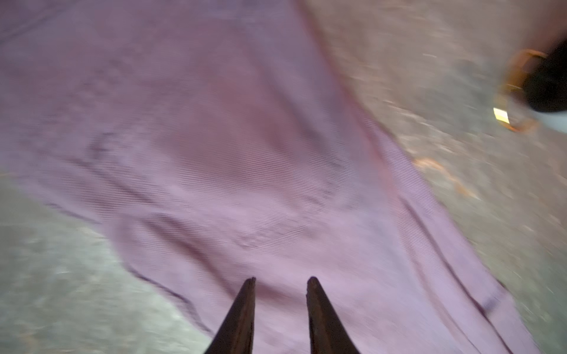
Please report the distance between the lens and the point at (295,221). Around 16.3 cm
Please report the distance between the lens and the point at (204,137). Around 14.4 cm
Please report the distance between the lens and the point at (206,238). Around 15.2 cm
Please report the distance between the lens and the point at (274,83). Around 15.2 cm
Please report the distance between the lens and the point at (114,248). Around 14.4 cm
